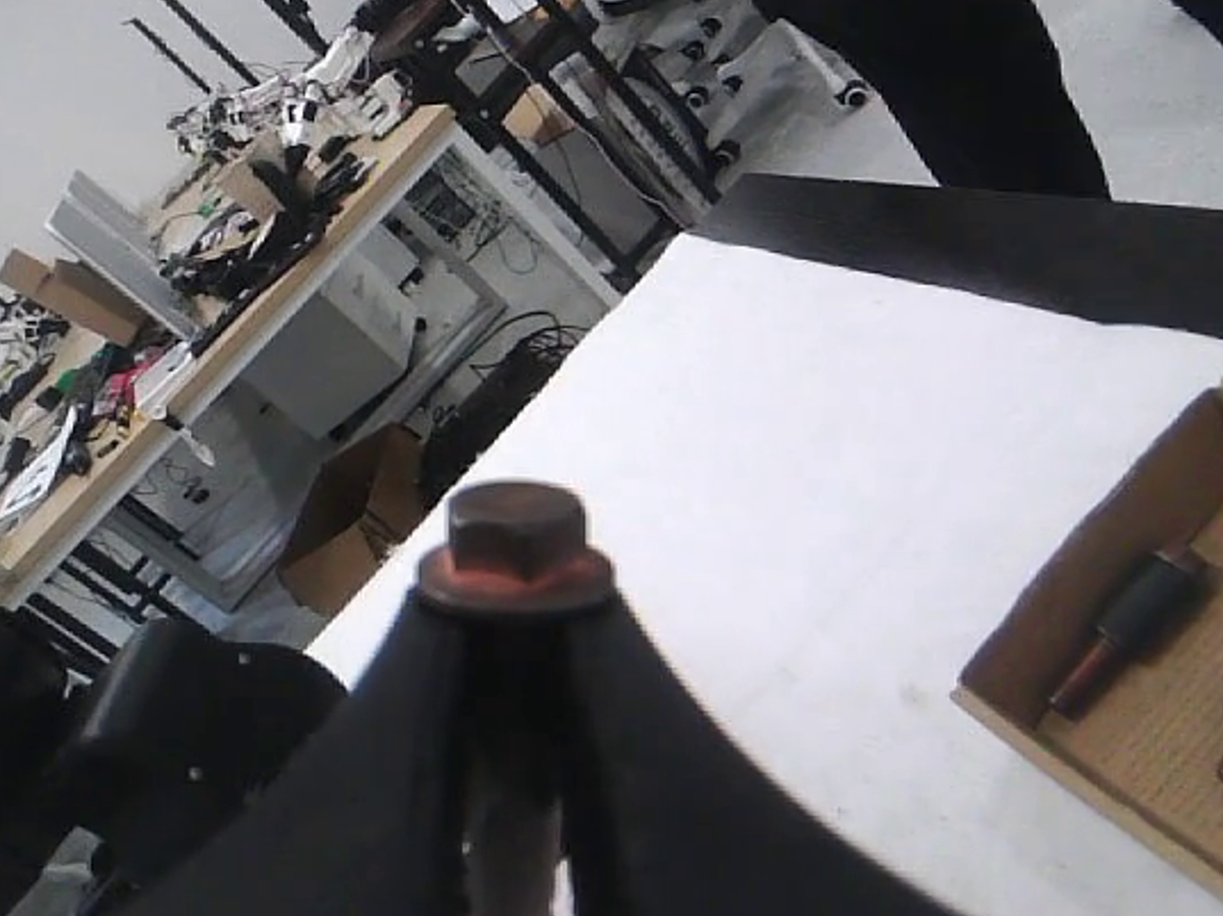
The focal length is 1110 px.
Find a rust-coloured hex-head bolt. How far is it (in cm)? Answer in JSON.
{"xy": [515, 554], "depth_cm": 10.4}
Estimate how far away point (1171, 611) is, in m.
0.40
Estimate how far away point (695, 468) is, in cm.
66.7
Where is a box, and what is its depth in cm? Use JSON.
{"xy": [363, 509], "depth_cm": 245.1}
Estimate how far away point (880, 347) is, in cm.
62.5
